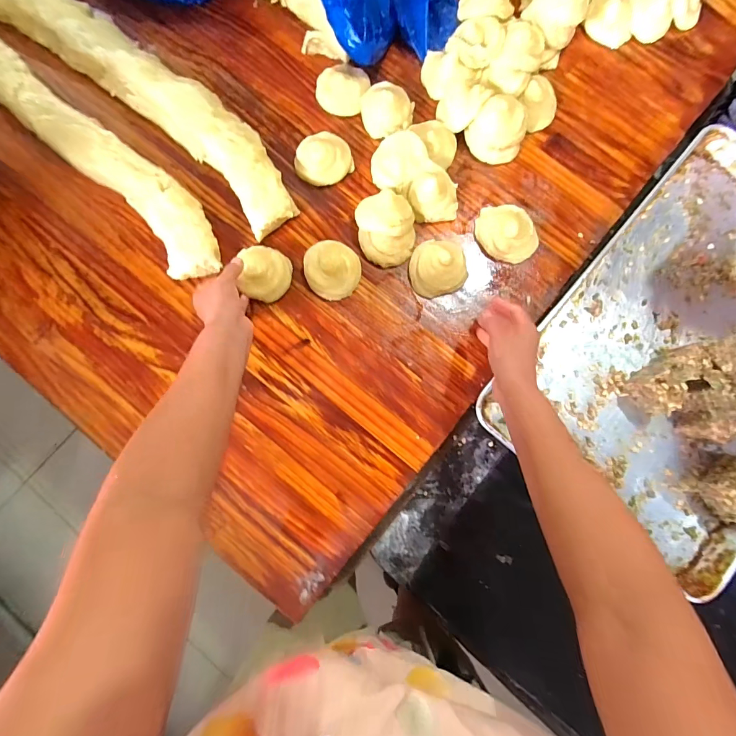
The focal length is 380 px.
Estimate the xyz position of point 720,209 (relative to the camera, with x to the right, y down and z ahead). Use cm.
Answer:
(57.5, -25.9, 61.4)

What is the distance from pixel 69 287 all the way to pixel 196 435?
0.41m

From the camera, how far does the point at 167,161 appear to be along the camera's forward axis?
588mm

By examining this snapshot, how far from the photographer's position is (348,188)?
58.0cm

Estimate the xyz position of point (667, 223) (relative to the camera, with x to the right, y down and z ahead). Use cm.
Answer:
(48.0, -23.1, 60.3)

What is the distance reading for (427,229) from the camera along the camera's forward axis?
1.861 ft

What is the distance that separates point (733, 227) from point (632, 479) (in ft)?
1.44

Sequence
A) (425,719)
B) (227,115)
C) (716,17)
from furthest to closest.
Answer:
(716,17) → (227,115) → (425,719)

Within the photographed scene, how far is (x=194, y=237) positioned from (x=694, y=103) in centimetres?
79.9

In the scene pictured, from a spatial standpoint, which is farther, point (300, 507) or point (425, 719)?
point (300, 507)

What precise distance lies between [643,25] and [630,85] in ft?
0.29

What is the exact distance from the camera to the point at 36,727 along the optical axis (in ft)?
0.53

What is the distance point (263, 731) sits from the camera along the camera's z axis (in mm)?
216

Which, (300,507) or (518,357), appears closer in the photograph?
(518,357)

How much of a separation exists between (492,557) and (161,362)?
557 millimetres

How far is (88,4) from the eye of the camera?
0.62 meters

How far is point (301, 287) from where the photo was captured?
1.822ft

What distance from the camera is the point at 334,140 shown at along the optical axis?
0.56 m

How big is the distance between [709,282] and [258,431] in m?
0.73

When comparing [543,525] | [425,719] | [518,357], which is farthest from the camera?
[518,357]

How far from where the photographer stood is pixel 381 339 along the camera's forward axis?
1.788 ft

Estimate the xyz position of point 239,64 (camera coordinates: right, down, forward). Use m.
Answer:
(-0.206, -0.487, 0.603)

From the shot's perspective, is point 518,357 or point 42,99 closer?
point 518,357
